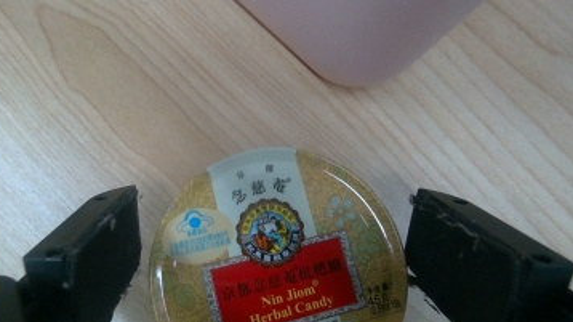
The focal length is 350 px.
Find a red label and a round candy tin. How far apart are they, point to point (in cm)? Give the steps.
Red label: at (274, 295), depth ≈ 9.1 cm
Round candy tin: at (279, 263), depth ≈ 9.3 cm
Offset across the image ≈ 0.8 cm
Depth offset = 9.3 - 9.1 = 0.2 cm
Total distance = √(offset across the image² + depth offset²) = √(0.8² + 0.2²) = 0.8 cm
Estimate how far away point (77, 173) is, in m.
0.116
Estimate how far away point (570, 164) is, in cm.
12.7
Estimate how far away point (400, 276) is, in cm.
9.4
